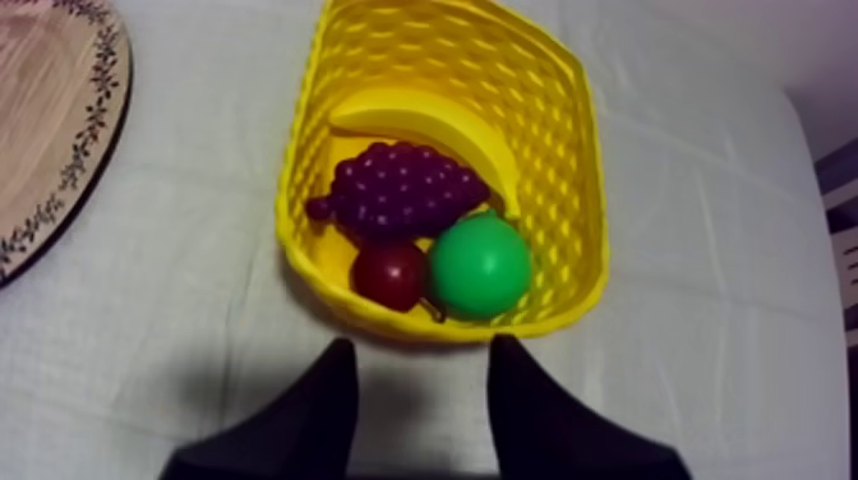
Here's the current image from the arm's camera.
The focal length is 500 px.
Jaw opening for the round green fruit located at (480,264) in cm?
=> Something like 6.5 cm.
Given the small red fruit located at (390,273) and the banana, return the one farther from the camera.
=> The banana is further away.
